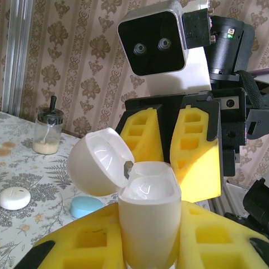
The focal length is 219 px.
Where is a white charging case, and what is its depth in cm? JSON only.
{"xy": [149, 224], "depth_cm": 6.2}
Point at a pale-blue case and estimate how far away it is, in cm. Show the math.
Location: (87, 206)
Edge pixels: (69, 210), (96, 198)
Size in pixels = √((96 - 69)² + (210 - 198)²) = 30 px
Actual size ≈ 5.2 cm
Distance from the camera = focal length × actual size / size in pixels = 219 × 5.2 / 30 = 38.0 cm
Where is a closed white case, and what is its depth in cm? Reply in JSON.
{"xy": [14, 198], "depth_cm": 37.2}
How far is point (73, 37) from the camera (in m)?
0.679
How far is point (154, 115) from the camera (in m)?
0.151
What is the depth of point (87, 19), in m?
0.659
